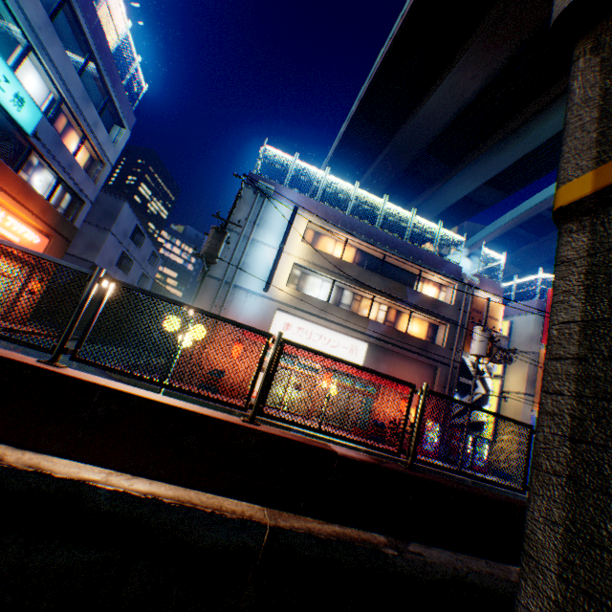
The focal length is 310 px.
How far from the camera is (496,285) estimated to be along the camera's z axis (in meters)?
22.2

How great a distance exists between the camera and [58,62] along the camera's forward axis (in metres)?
14.1

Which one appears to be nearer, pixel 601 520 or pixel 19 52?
pixel 601 520

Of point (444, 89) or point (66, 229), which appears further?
point (444, 89)

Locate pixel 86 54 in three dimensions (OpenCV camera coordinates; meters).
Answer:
(-11.61, -13.28, 16.19)

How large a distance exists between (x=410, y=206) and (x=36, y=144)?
3352cm

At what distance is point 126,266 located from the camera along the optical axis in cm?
3139

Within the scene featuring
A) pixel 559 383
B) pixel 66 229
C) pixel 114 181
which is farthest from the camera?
pixel 114 181

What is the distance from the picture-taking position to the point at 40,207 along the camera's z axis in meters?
16.2

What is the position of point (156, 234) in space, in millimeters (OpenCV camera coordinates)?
(-38667, -18407, 79062)

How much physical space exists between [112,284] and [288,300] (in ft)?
45.6

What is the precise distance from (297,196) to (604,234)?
17.4m

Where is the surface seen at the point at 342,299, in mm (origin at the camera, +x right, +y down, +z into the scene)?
(2404, -406, 19984)

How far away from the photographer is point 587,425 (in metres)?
2.90

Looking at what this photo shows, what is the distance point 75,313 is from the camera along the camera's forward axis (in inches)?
150

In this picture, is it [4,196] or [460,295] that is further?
[460,295]

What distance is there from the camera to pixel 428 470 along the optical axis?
44.5ft

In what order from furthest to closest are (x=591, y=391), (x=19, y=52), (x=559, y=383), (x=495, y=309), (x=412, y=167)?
(x=412, y=167), (x=495, y=309), (x=19, y=52), (x=559, y=383), (x=591, y=391)

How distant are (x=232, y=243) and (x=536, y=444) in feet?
54.7

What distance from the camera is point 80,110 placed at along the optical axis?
54.0ft

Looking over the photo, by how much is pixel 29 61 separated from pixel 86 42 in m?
3.39

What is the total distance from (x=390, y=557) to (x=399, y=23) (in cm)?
2914

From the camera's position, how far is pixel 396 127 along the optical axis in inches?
1098
